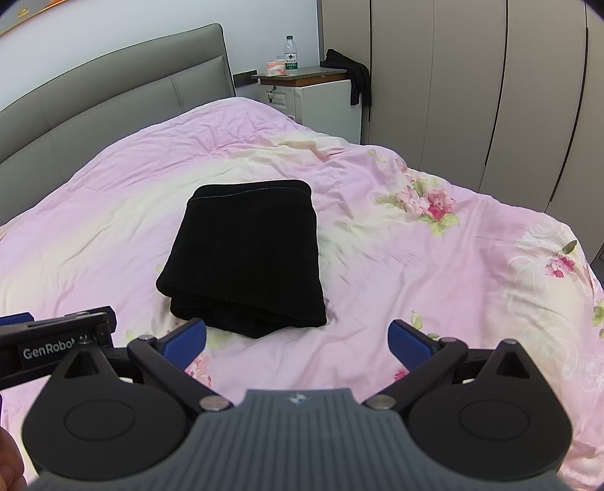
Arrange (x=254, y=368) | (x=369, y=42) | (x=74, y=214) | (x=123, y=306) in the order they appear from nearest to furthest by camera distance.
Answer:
1. (x=254, y=368)
2. (x=123, y=306)
3. (x=74, y=214)
4. (x=369, y=42)

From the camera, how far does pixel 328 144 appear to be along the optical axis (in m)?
0.79

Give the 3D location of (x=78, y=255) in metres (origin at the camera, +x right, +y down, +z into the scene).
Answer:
(-0.557, 0.001, 0.561)

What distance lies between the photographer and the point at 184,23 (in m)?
1.04

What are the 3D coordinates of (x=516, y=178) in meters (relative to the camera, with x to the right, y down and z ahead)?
(1.141, -0.399, 1.115)

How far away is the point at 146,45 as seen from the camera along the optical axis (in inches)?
36.80

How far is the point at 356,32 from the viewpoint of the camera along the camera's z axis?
1381mm

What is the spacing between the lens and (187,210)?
490 mm

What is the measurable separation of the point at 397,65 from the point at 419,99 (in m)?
0.25

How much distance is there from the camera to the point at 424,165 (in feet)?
5.20

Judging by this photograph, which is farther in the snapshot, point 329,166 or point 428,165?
point 428,165

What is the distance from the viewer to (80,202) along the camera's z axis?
714 mm

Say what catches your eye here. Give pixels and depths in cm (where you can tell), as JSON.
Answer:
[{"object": "water bottle", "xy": [290, 52]}, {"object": "black pants", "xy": [248, 260], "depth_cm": 42.1}, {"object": "white nightstand", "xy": [321, 101], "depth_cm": 142.1}]

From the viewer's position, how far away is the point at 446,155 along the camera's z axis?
55.75 inches

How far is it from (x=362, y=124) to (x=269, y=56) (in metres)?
0.79

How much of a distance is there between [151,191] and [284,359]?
25.19 inches

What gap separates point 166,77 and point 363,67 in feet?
3.85

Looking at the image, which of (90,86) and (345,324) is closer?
(345,324)
